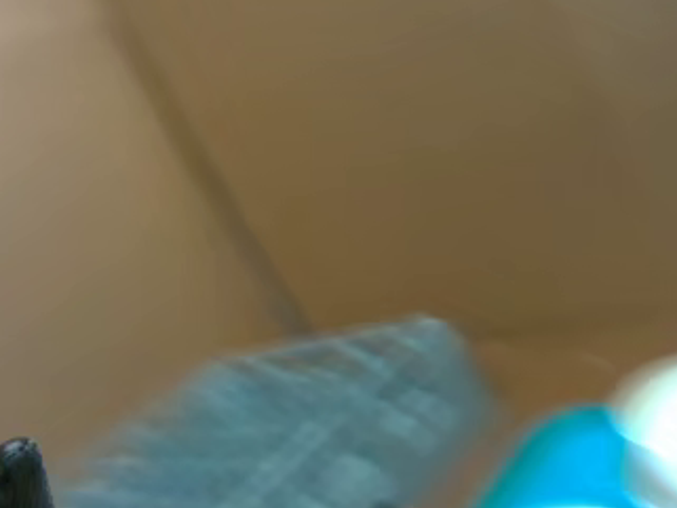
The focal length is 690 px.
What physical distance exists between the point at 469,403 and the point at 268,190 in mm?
484

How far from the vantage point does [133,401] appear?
939mm

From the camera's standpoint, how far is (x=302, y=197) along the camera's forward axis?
96.8 centimetres

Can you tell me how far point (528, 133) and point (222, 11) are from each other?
465 mm

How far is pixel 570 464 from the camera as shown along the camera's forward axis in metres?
0.548

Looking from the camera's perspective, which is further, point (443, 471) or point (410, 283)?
point (410, 283)

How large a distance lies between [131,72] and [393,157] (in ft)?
1.458

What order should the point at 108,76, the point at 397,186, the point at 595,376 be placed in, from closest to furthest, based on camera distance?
the point at 595,376
the point at 397,186
the point at 108,76

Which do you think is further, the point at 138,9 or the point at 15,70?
the point at 138,9

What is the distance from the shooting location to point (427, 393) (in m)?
0.632

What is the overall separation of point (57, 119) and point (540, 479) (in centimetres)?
75.9

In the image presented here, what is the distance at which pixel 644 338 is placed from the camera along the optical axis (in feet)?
2.272

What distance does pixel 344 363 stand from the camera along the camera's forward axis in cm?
80.2

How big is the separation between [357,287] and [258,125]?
0.883 feet

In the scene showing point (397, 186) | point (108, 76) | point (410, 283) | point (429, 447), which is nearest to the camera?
point (429, 447)

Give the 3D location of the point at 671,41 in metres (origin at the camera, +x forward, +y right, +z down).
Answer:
(0.559, 0.284, -0.181)

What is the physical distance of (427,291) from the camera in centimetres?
89.2

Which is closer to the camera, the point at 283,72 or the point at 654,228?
the point at 654,228

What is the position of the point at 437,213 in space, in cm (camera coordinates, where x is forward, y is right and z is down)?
(81.9, 12.0, -4.9)

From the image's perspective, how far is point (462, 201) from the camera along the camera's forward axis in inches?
30.94

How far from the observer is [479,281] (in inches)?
32.38

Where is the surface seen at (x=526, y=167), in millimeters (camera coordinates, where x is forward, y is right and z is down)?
(709, 198, -91)

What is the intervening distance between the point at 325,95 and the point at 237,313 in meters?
0.384
